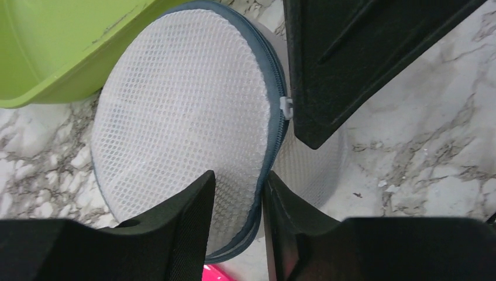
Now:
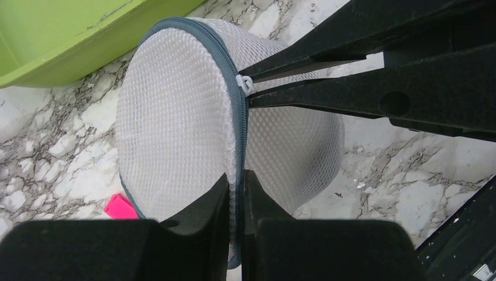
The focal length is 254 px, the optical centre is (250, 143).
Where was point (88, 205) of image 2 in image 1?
[108, 214]
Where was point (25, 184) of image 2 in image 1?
[52, 195]
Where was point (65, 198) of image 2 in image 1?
[87, 208]
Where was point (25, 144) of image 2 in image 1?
[50, 158]
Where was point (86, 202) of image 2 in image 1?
[106, 211]
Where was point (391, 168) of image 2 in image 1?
[416, 163]
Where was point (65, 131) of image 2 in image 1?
[84, 143]
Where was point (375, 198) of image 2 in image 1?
[399, 197]
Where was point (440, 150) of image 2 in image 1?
[473, 141]
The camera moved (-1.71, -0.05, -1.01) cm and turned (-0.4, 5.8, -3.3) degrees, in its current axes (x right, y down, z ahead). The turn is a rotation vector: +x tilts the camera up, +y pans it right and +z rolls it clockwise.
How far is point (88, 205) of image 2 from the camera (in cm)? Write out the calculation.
Match in image 1: (108, 214)
Lens distortion: small
With the camera's turn undone = (108, 214) rotated by (0.4, -5.8, 3.3) degrees = (68, 207)
Shift in x = 68 - 88 = -20 px
Pixels from centre = 68 - 250 = -182 px
Depth = (focal length · move right - pixels from centre · move ahead) / shift = (254 · (-1.71) - (-182) · (-1.01)) / (-20) = (-434.34 - 183.82) / (-20) = -618.16 / (-20) = 30.9 cm
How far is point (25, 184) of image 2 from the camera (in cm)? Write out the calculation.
Match in image 1: (52, 195)
Lens distortion: small
With the camera's turn undone = (52, 195) rotated by (0.4, -5.8, 3.3) degrees = (4, 185)
Shift in x = 4 - 25 = -21 px
Pixels from centre = 4 - 250 = -246 px
Depth = (focal length · move right - pixels from centre · move ahead) / shift = (254 · (-1.71) - (-246) · (-1.01)) / (-21) = (-434.34 - 248.46) / (-21) = -682.8 / (-21) = 32.5 cm
